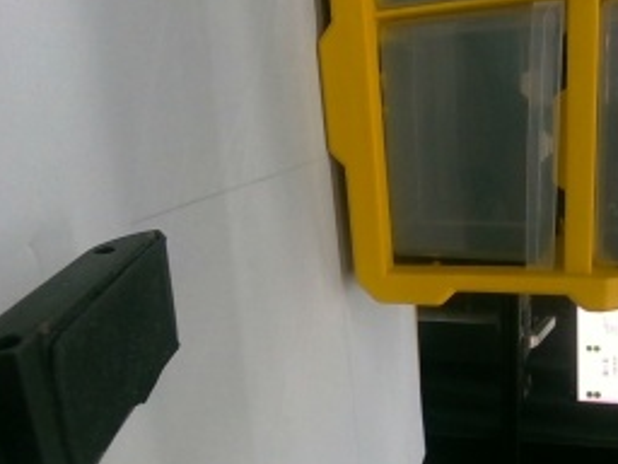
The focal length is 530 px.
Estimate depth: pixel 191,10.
16.1 cm

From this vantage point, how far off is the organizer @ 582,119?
20.9 cm

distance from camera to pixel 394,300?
25.8 cm

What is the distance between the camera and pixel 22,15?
11.3 cm

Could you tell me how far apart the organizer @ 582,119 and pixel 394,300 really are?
11.9 cm

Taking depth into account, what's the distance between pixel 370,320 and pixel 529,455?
104.4 cm

